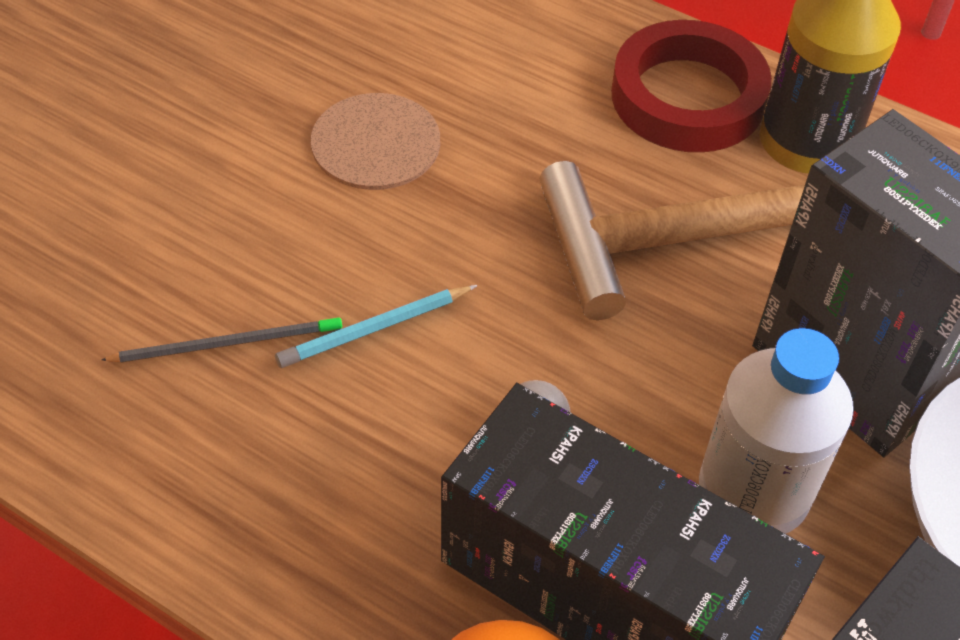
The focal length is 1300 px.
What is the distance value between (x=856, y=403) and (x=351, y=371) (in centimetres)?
29.2

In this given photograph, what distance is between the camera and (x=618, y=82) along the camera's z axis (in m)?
0.890

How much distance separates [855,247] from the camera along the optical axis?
0.668 metres

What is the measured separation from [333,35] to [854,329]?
0.447 metres

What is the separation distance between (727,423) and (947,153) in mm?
179

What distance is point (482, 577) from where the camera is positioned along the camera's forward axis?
680 mm

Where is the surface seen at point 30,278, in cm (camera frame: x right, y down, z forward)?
(-27.9, -2.6, 80.6)

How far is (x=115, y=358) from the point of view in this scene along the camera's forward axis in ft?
2.511

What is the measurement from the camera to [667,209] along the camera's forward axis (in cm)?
81.9

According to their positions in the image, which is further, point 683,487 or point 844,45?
point 844,45

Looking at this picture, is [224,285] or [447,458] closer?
[447,458]

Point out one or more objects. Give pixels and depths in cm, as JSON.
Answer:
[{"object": "box", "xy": [610, 536], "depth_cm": 60.7}]

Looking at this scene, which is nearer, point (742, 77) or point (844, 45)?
point (844, 45)

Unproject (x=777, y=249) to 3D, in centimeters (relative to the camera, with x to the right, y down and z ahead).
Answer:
(19.1, -4.5, 83.5)

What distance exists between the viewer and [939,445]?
71.2 centimetres

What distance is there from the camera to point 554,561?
0.616 meters

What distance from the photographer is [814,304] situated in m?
0.719

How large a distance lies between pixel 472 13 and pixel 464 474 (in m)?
0.454
